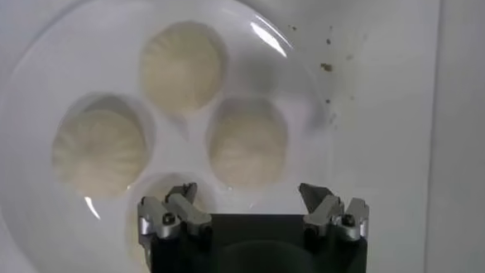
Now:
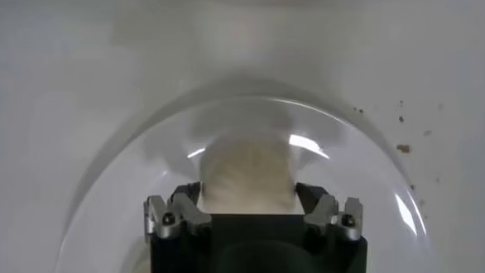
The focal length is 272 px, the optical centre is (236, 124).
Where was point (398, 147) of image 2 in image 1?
[321, 65]
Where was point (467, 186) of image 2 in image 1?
[375, 108]
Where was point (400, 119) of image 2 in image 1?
[328, 42]
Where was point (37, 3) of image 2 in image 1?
out of view
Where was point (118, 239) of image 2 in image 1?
[61, 102]
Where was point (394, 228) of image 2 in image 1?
[306, 131]
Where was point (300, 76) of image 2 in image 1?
out of view
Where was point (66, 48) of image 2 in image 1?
out of view
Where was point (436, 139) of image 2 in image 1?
[356, 64]
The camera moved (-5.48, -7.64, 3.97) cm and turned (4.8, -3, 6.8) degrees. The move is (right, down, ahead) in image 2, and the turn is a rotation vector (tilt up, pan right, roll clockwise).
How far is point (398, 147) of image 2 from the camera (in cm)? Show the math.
In image 1: (321, 65)
Lens distortion: small
Corrected for the turn = (321, 65) rotated by (-4.8, 3, -6.8) degrees = (329, 77)
Shift in y = 77 - 147 = -70 px
Pixels from centre = 77 - 124 = -47 px
Depth = (focal length × move down - pixels from centre × move ahead) / shift = (272 × (-7.64) - (-47) × 3.97) / (-70) = (-2078.08 - (-186.59)) / (-70) = -1891.49 / (-70) = 27.0 cm
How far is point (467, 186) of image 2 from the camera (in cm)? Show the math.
In image 1: (375, 108)
Lens distortion: small
Corrected for the turn = (375, 108) rotated by (-4.8, 3, -6.8) degrees = (391, 113)
Shift in x = 391 - 467 = -76 px
Pixels from centre = 391 - 236 = 155 px
Depth = (focal length × move right - pixels from centre × move ahead) / shift = (272 × (-5.48) - 155 × 3.97) / (-76) = (-1490.56 - 615.35) / (-76) = -2105.91 / (-76) = 27.7 cm
